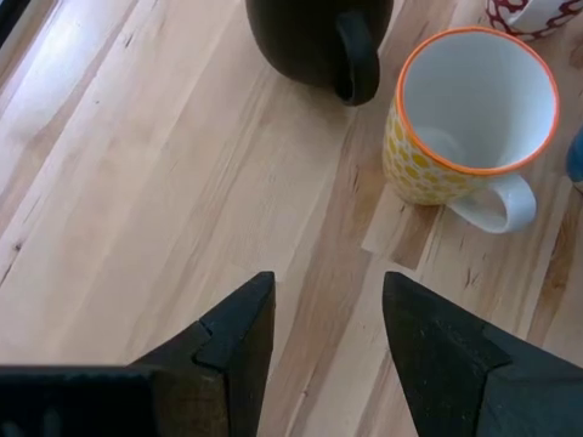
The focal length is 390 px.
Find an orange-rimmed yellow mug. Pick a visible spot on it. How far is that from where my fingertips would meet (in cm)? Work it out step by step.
Where the fingertips would meet: at (335, 290), depth ~ 11.0 cm
Orange-rimmed yellow mug: at (469, 115), depth ~ 27.1 cm
Forward = object depth - fingertip depth = 27.1 - 11.0 = 16.1 cm
Right of the fingertips ~ 10.8 cm
Down from the fingertips ~ -9.3 cm
Total distance = sqrt(forward**2 + right**2 + down**2) = sqrt(16.1**2 + 10.8**2 + (-9.3)**2) = 21.5 cm
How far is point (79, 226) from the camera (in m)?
0.311
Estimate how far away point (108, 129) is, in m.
0.327
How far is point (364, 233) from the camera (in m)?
0.299
